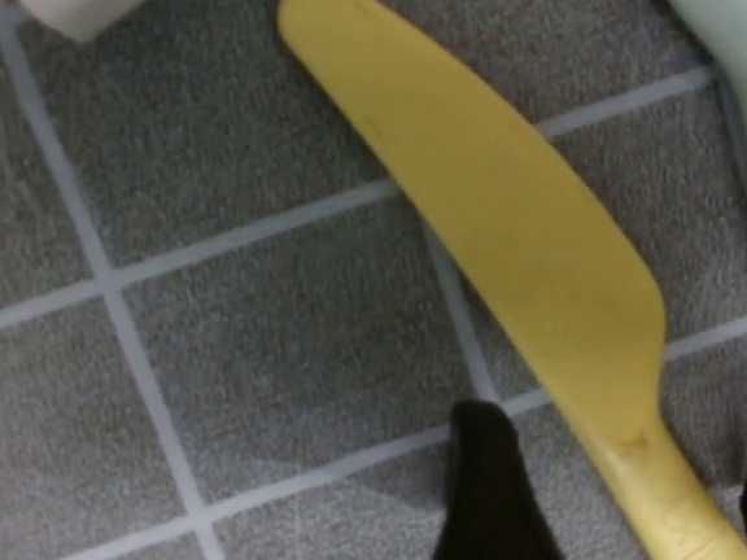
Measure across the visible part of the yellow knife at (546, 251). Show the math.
Physical size: about 2.3 cm
Endpoints: (482, 297), (606, 209)
Size in the image = sqrt((606 - 482)^2 + (297 - 209)^2) = 152 px
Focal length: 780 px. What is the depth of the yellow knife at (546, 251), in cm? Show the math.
Depth = focal length * physical size / size in the image = 780 * 2.3 / 152 = 11.8 cm
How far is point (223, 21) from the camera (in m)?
0.118
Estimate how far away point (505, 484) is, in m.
0.085
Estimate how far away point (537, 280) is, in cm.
11.8
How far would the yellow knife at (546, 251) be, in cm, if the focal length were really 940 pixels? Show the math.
Depth = focal length * physical size / size in the image = 940 * 2.3 / 152 = 14.2 cm
